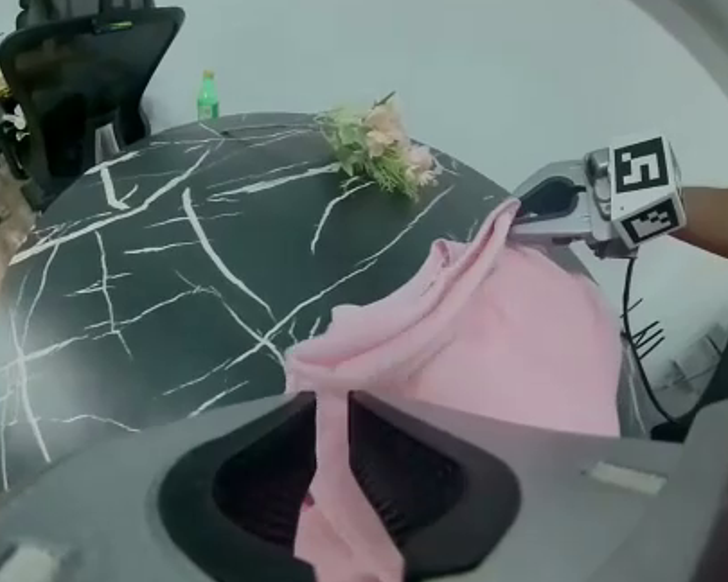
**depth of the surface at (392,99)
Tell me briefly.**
Roughly 31.9 cm.

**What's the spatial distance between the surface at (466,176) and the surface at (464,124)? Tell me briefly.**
approx 34.7 cm

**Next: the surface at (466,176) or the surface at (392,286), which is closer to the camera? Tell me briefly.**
the surface at (392,286)

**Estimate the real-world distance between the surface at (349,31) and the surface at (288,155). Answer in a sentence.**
That's roughly 63.2 cm.

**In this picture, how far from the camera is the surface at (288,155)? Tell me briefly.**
34.8 cm from the camera.

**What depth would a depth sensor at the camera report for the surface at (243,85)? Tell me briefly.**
Roughly 79.0 cm.

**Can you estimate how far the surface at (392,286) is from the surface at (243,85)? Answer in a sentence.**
It's about 104.8 cm.

